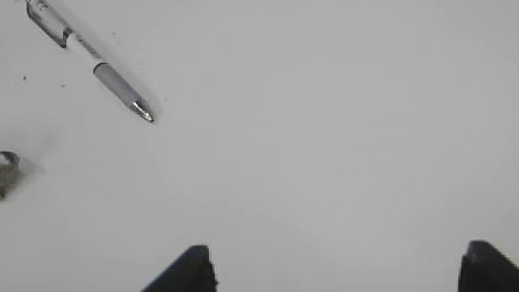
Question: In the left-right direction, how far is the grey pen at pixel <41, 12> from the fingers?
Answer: 20.2 centimetres to the left

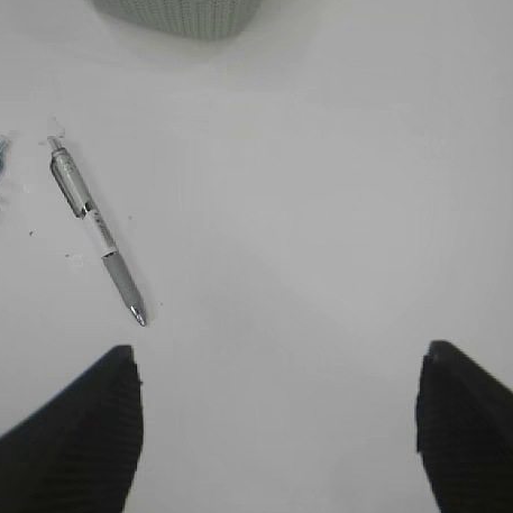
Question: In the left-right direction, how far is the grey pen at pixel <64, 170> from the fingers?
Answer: 14.5 centimetres to the left

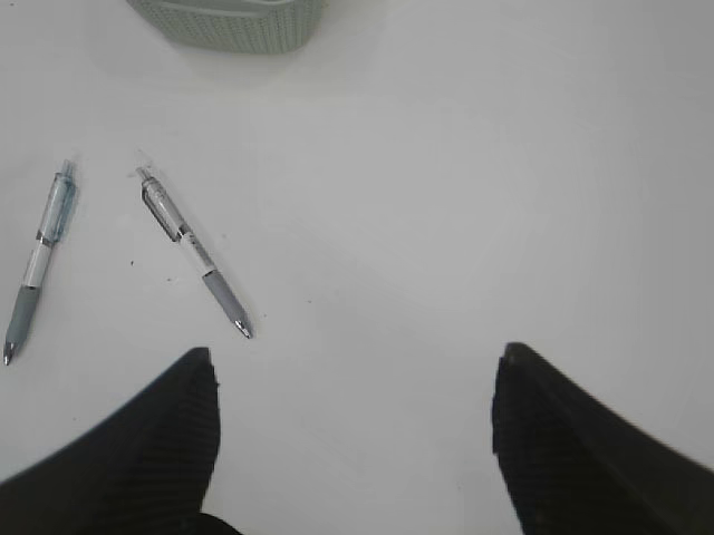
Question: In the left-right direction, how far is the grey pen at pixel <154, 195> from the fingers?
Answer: 14.0 centimetres to the left

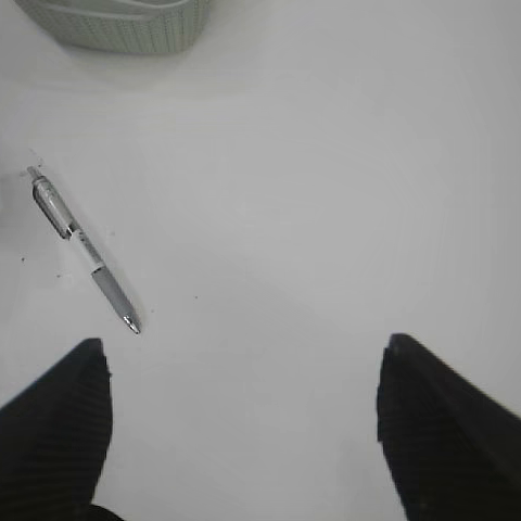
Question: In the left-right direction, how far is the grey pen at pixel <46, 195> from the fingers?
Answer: 14.1 centimetres to the left

